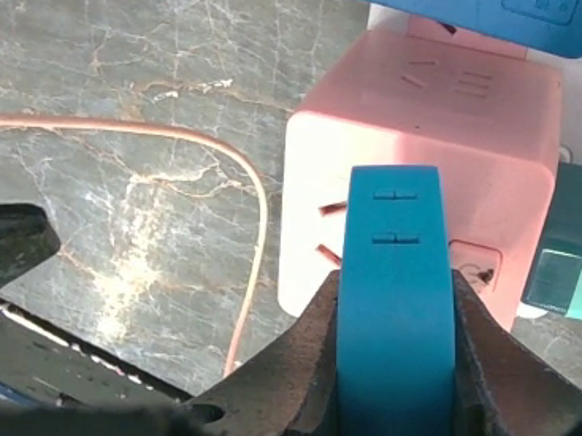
Prompt: Estimate how far from the lens the spot at (175, 99) is.
Response: About 26.3 centimeters

Prompt: Estimate how far from the lens the spot at (194, 54) is.
Response: About 25.1 centimeters

Prompt: Estimate how far from the lens the spot at (509, 378) is.
Response: About 8.4 centimeters

Prompt: Estimate how far from the lens the spot at (513, 359) is.
Response: About 9.1 centimeters

